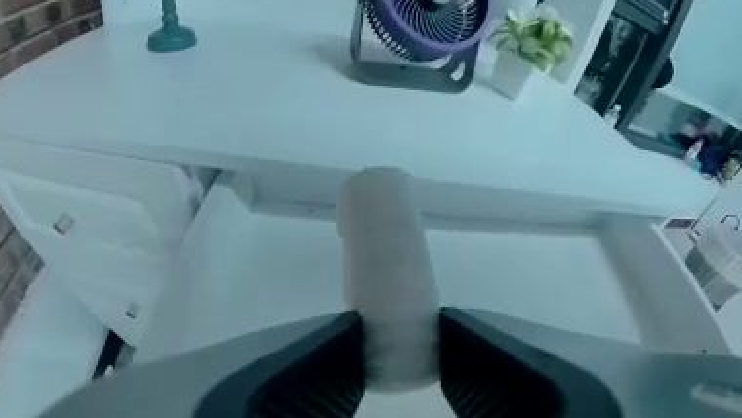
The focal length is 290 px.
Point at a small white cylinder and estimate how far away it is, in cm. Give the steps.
Pixel: (387, 264)
Edge pixels: (366, 168), (409, 387)
Size in pixels = sqrt((409 - 366)^2 + (387 - 168)^2) = 223 px
Actual size ≈ 8.5 cm
Depth = focal length * actual size / size in pixels = 290 * 8.5 / 223 = 11.1 cm
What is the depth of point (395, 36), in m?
0.322
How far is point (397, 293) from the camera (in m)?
0.099
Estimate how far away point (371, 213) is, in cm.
11.1
